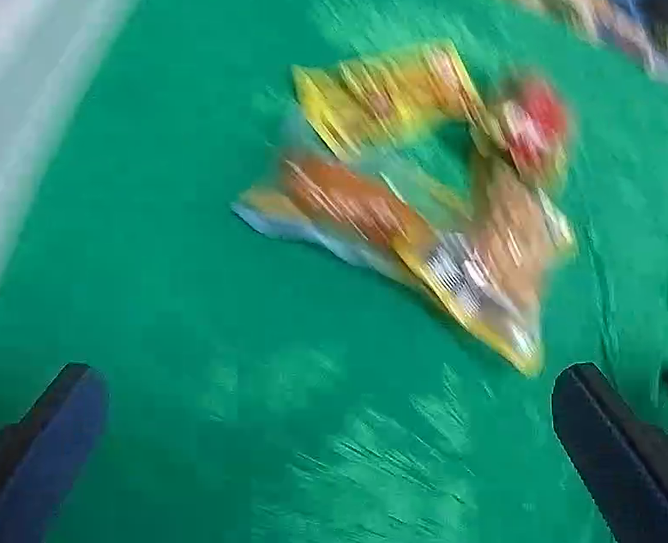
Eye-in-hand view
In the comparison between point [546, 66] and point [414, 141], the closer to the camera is point [414, 141].
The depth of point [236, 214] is 27.1 cm.
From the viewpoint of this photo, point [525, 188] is 33.1 cm away.
